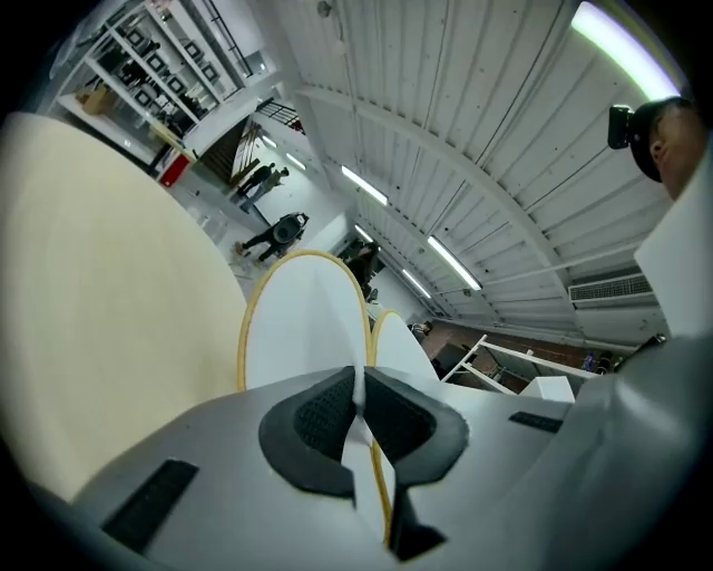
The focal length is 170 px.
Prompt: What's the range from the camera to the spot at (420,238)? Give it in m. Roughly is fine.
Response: Roughly 3.77 m.

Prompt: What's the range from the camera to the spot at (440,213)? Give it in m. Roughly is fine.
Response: Roughly 2.70 m.

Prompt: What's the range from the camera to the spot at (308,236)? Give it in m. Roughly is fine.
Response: Roughly 4.91 m.

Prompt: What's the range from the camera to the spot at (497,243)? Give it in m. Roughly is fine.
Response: Roughly 2.08 m.

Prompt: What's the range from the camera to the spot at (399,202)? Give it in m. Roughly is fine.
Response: Roughly 3.53 m.

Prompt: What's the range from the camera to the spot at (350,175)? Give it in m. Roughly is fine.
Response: Roughly 3.13 m.

